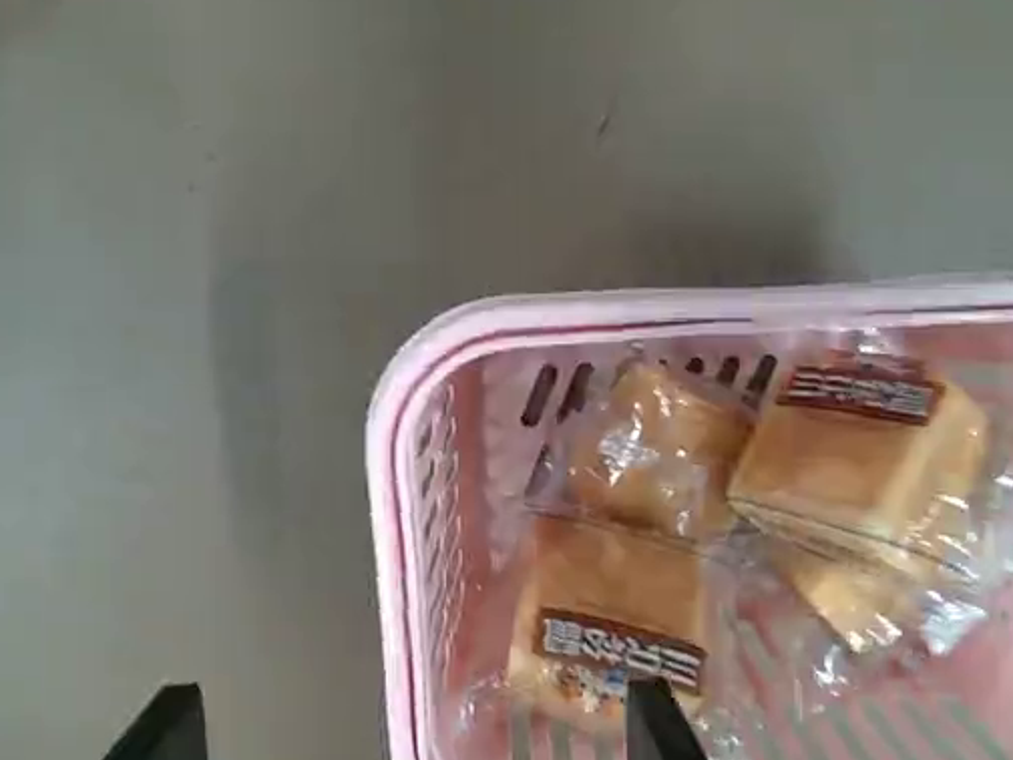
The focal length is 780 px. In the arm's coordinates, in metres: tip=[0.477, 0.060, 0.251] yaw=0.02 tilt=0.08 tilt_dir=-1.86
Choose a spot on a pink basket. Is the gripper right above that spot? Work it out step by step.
Pink basket: at (991, 742)
Where the gripper would land: (459, 445)
Error right in the image ≈ 0.204 m
Error up in the image ≈ -0.094 m
Image right, in the arm's axes = (cos(yaw), sin(yaw)) = (cos(0.02), sin(0.02)) = (1.000, 0.020)
Image up, in the arm's axes = (-sin(yaw), cos(yaw)) = (-0.020, 1.000)
Move = error right × image right + error up × image up = 0.204 × (1.000, 0.020) + (-0.094) × (-0.020, 1.000) = (0.206, -0.090) m
Target = tip + move = (0.477, 0.060) + (0.206, -0.090) = (0.683, -0.030) m
Distance to move = √(0.206² + (-0.090)²) = 0.225 m
Lined up (within 0.02 m)? 0.225 ≥ 0.02, so no
